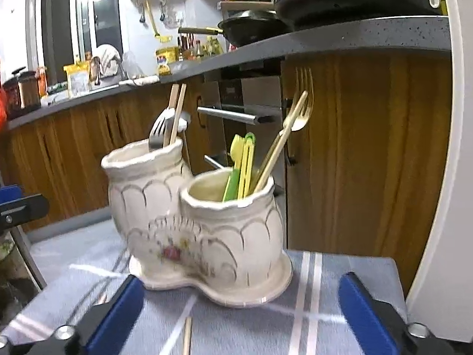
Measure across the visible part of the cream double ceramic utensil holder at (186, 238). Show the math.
Real span ~ 15.5 cm
Edges: (179, 139), (214, 301)
Apparent span = sqrt((214 - 179)**2 + (301 - 139)**2) = 166 px
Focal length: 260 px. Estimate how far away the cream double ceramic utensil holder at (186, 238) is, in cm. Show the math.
Distance from the camera = focal length * real span / apparent span = 260 * 15.5 / 166 = 24.3 cm
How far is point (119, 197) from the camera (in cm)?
21.9
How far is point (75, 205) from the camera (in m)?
1.409
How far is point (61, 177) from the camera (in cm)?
130.0
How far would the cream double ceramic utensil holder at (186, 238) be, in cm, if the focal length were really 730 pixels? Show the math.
Distance from the camera = focal length * real span / apparent span = 730 * 15.5 / 166 = 68.2 cm
